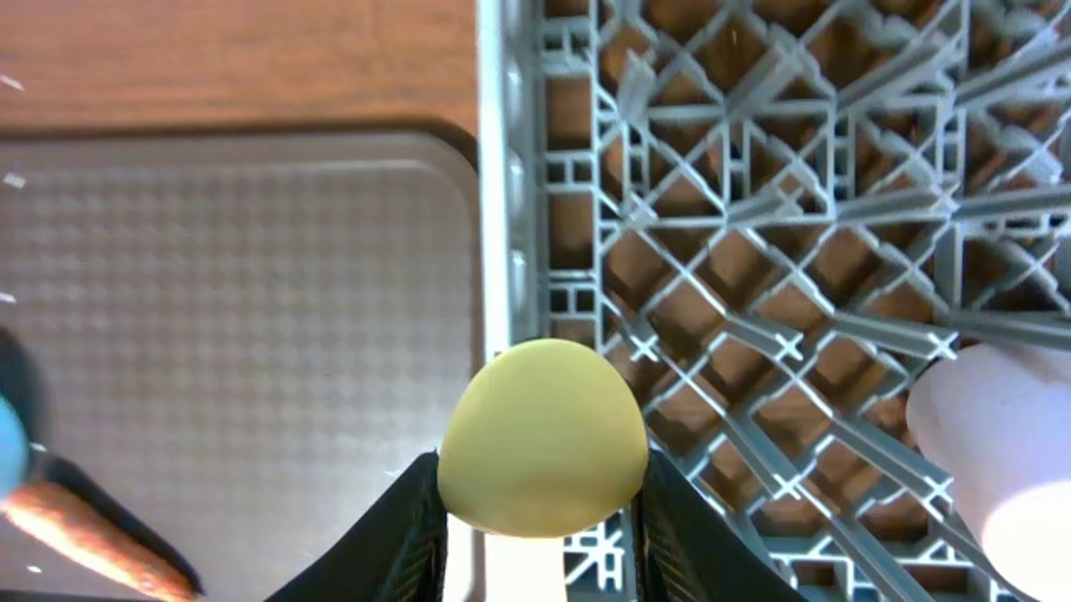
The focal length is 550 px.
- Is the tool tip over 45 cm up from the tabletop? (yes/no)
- no
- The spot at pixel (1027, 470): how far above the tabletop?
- 9.8 cm
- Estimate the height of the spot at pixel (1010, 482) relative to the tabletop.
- 9.8 cm
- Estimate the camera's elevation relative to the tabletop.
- 29.9 cm
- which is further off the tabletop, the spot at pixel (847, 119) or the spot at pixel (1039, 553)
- the spot at pixel (1039, 553)
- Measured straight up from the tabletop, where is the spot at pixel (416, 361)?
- 0.0 cm
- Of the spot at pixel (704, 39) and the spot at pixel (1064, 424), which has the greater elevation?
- the spot at pixel (1064, 424)
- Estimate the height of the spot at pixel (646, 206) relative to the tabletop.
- 1.7 cm
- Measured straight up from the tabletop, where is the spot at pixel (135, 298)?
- 0.0 cm
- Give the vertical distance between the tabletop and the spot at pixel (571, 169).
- 1.7 cm
